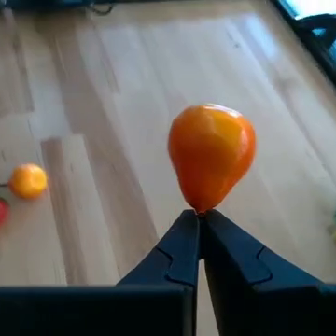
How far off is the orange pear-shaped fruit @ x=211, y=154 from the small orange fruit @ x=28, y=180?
about 22.6 cm
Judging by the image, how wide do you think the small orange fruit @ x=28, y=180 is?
about 3.4 cm
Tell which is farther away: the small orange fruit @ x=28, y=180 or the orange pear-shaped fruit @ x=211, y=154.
the small orange fruit
